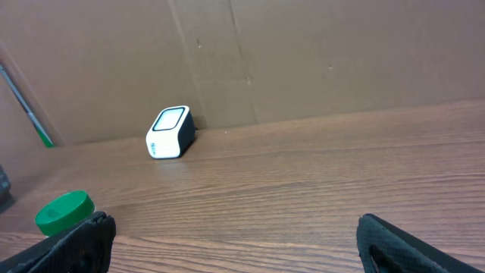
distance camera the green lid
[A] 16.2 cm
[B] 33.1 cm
[B]
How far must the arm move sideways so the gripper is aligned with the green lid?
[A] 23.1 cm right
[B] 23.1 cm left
[B]
